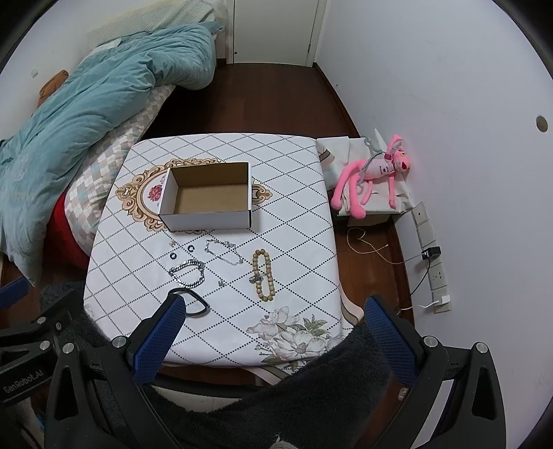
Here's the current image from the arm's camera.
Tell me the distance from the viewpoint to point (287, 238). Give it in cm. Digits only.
43.5

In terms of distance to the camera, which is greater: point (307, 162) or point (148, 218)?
point (307, 162)

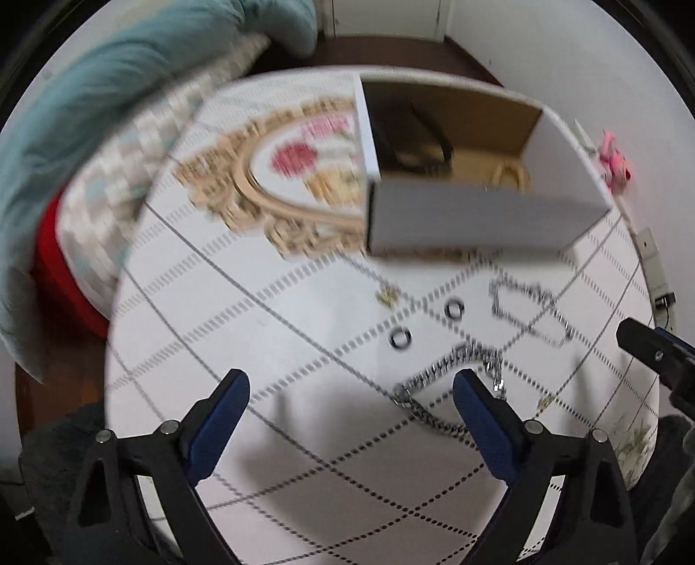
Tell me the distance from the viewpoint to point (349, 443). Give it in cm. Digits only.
13.8

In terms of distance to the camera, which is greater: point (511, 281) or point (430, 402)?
point (511, 281)

